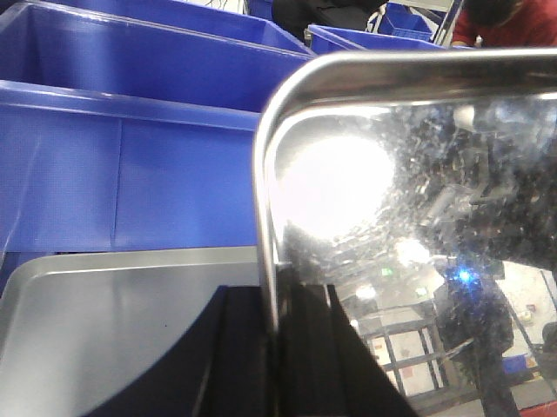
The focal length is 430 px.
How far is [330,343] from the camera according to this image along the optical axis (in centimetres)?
8.7

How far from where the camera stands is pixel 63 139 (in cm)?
35.3

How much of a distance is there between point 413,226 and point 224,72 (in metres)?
0.561

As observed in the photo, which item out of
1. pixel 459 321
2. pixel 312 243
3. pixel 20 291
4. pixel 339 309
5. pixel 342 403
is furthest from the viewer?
pixel 20 291

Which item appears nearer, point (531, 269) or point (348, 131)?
point (348, 131)

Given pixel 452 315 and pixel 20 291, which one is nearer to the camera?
pixel 452 315

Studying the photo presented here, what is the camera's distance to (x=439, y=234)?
0.162m

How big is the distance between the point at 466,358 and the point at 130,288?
0.337m

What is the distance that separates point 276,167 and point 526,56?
10.0cm

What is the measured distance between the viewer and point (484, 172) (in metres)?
0.165

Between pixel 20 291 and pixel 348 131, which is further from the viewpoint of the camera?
pixel 20 291

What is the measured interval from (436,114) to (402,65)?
0.095 feet

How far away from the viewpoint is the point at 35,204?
0.381m

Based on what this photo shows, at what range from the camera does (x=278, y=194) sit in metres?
0.141

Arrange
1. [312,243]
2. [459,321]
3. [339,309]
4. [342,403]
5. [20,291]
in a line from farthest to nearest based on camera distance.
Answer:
[20,291], [459,321], [312,243], [339,309], [342,403]

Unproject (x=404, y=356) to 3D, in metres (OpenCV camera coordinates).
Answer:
(0.053, 0.065, 0.169)

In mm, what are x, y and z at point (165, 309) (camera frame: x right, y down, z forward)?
(-98, 113, 410)

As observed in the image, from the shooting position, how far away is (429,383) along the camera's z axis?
0.168 meters

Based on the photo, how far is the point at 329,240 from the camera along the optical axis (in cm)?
14.6

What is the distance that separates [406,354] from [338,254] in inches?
2.18

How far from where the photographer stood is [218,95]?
69.2 cm

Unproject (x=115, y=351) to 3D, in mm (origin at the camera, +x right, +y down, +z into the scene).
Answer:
(-129, 135, 365)

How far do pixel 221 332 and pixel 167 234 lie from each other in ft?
1.199
